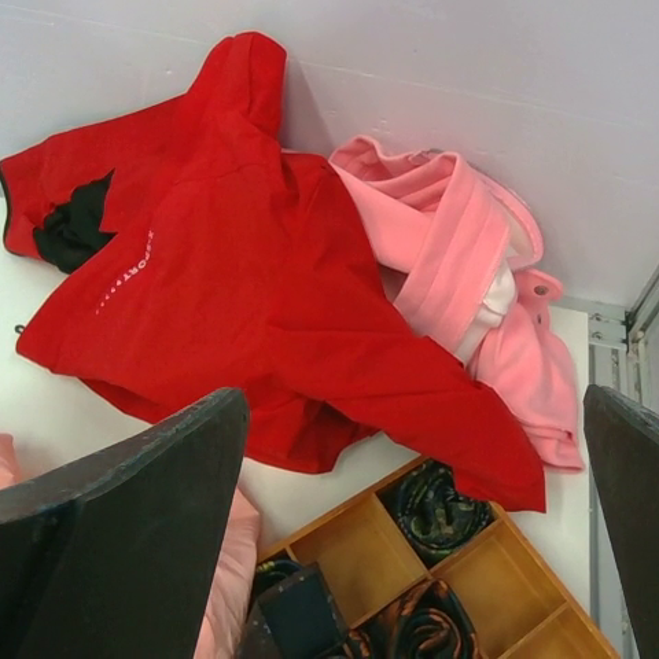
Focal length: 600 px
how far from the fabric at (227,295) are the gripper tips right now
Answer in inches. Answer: 15.2 inches
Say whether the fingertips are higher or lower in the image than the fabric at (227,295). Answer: lower
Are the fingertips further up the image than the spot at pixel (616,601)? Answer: yes
